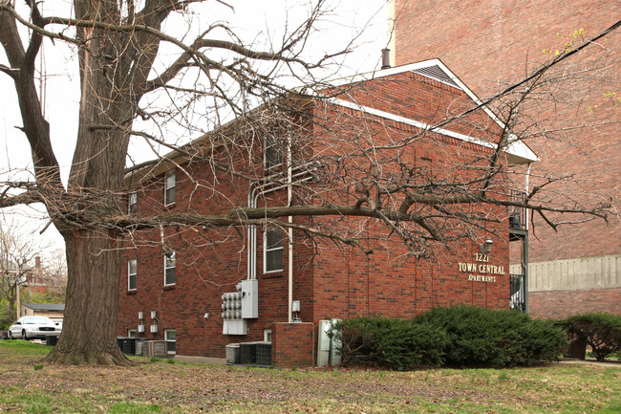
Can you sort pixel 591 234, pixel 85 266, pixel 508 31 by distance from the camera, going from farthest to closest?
1. pixel 508 31
2. pixel 591 234
3. pixel 85 266

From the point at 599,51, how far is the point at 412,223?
49.1 feet

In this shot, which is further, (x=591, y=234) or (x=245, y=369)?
(x=591, y=234)

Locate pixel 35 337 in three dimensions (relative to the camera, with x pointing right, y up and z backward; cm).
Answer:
(-1607, -766, -3728)

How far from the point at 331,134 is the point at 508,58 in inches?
1033

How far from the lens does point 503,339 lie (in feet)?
49.3

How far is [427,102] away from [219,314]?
8.53 m

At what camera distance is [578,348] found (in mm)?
18859

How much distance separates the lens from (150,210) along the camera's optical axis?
22.9m

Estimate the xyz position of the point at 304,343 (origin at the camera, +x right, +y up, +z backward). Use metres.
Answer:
(-0.14, -3.10, -14.45)

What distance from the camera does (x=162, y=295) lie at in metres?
22.1

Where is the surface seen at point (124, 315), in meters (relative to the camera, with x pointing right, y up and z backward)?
(-7.32, -4.29, -25.09)

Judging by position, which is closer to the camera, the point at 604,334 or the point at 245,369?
the point at 245,369

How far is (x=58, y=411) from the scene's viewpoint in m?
7.00

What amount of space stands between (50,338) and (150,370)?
14.1 metres

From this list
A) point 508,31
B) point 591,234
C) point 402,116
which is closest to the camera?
point 402,116

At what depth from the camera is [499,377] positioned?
1235cm

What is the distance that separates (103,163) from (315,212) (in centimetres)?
481

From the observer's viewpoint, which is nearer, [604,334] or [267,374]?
[267,374]

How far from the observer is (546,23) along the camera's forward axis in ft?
101

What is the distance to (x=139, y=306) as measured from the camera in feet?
78.2

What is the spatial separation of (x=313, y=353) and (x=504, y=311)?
5.18m

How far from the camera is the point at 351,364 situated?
14203 millimetres
